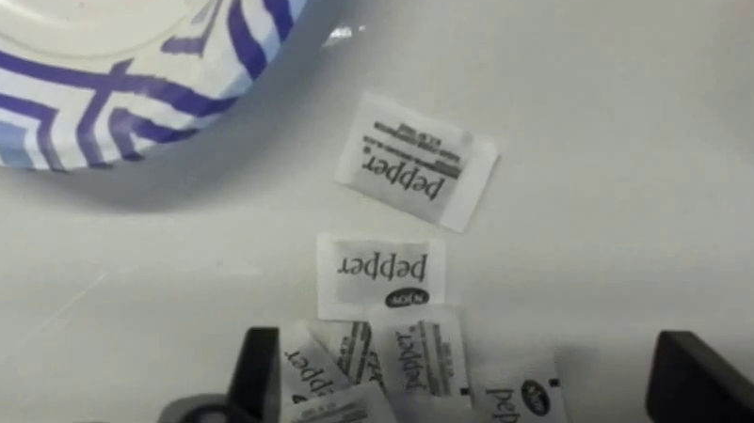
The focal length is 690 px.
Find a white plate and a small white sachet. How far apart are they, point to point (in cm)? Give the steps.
White plate: at (54, 55), depth ≈ 18.3 cm
Small white sachet: at (418, 164), depth ≈ 18.3 cm
Offset across the image ≈ 10.1 cm
Depth offset = 18.3 − 18.3 = 0.0 cm
Straight-line distance = √(offset across the image² + depth offset²) = √(10.1² + 0.0²) = 10.1 cm
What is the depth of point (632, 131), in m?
0.169
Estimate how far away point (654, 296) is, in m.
0.185
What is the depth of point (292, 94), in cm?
18.3
